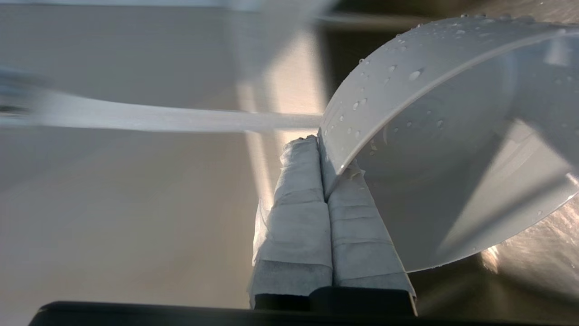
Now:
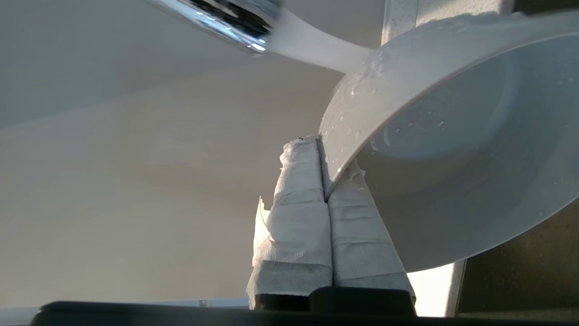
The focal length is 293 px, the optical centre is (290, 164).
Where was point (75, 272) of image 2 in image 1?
out of view
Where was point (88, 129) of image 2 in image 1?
out of view
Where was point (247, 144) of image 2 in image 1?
[142, 222]
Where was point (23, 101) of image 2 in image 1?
out of view
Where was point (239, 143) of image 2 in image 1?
[133, 223]
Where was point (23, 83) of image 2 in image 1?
out of view
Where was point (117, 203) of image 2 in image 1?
out of view
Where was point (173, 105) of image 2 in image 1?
[45, 202]
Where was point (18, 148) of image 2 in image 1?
out of view
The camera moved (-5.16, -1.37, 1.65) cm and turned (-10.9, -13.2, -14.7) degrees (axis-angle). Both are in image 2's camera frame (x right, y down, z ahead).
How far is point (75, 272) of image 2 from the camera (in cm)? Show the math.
Match in image 1: out of view, so can't triangulate
Depth by eye ≈ 46.6 cm
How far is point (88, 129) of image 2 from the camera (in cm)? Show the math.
Match in image 1: out of view, so can't triangulate
Depth by eye ≈ 42.2 cm
